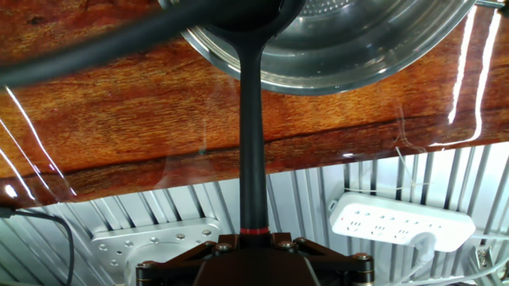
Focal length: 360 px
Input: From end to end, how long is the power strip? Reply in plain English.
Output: In real life, the power strip is about 24.4 cm long.
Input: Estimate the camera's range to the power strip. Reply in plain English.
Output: The distance between the lens and the power strip is 58.9 cm.
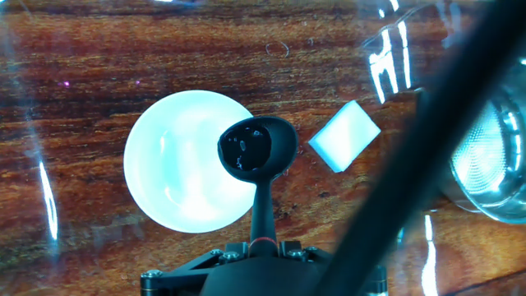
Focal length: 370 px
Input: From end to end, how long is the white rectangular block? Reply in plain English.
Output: In real life, the white rectangular block is about 10.7 cm long.
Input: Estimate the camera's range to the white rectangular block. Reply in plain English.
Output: The distance between the lens and the white rectangular block is 60.1 cm.
